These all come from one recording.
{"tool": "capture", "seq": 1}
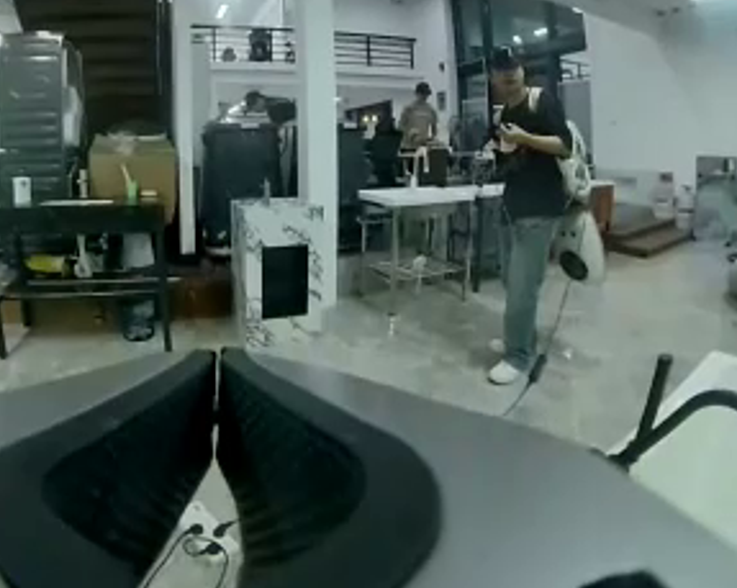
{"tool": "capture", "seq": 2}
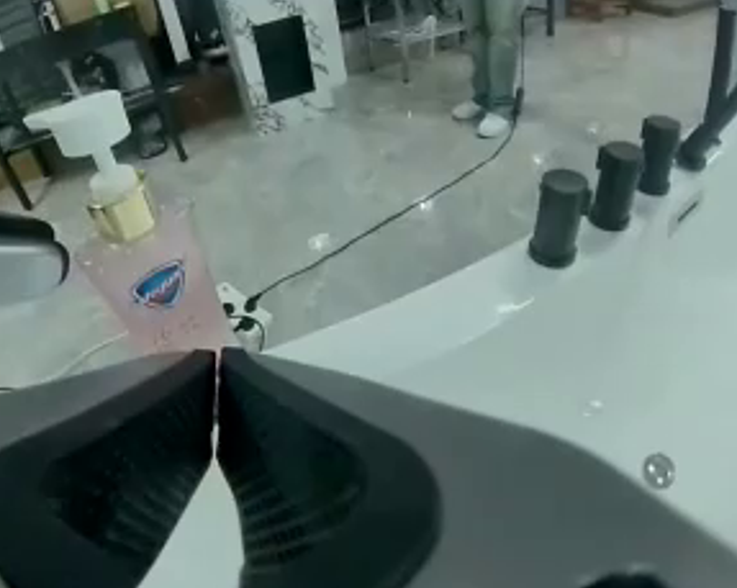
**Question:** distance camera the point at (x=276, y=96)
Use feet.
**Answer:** 5.8 feet

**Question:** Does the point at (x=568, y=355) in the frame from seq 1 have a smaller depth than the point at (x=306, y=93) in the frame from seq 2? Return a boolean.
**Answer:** false

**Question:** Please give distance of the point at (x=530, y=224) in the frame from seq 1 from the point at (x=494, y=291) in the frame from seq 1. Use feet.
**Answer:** 4.7 feet

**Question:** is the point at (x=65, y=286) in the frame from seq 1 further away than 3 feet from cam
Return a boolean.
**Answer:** true

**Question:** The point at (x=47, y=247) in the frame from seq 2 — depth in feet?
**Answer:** 0.4 feet

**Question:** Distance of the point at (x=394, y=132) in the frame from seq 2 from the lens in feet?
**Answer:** 5.9 feet

